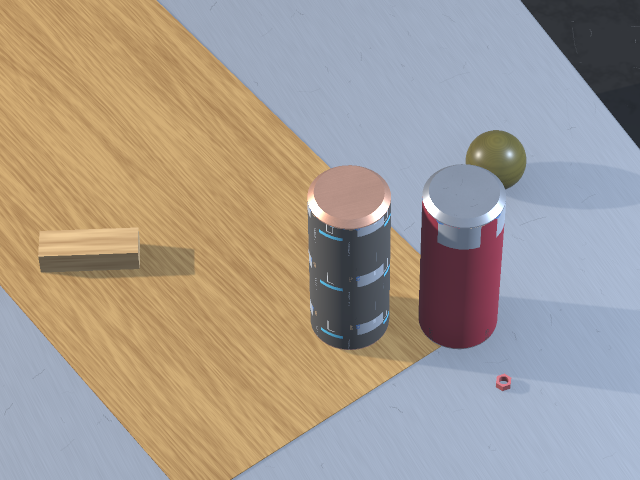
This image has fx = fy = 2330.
> please estimate depth for the block seen at (x=89, y=250)
Seen from the camera, the block seen at (x=89, y=250) lies at a depth of 1.59 meters.
> Depth of the ball seen at (x=498, y=156) from the viewer?
The distance from the camera to the ball seen at (x=498, y=156) is 1.62 meters.
> Tell me the distance between the camera and the can seen at (x=349, y=256).
The distance from the camera to the can seen at (x=349, y=256) is 1.48 meters.
